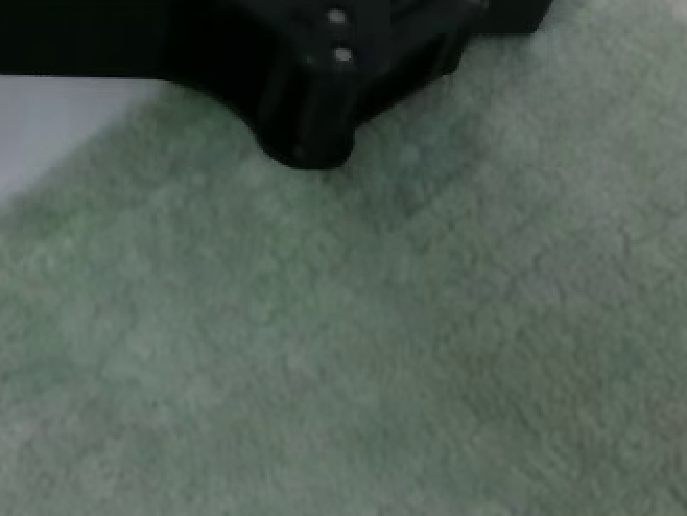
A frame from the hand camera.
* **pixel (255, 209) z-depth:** 26.5 centimetres
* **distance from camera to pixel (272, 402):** 24.3 centimetres
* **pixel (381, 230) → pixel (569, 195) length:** 3.9 centimetres
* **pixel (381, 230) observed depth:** 25.9 centimetres
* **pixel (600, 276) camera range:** 24.9 centimetres
